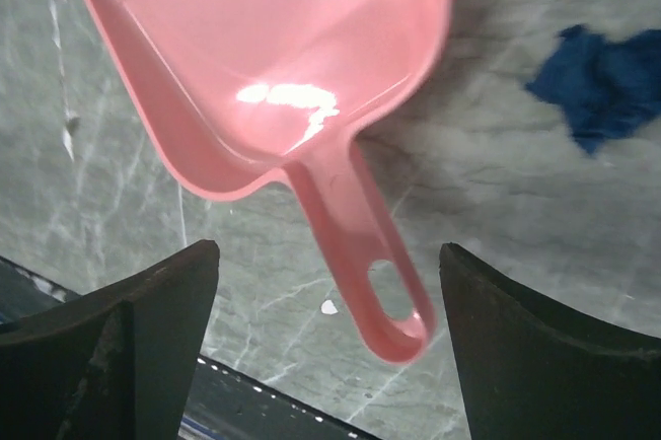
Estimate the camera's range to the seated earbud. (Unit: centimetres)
There isn't a seated earbud in this view.
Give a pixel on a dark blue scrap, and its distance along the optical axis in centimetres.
column 647, row 66, 12.5 centimeters
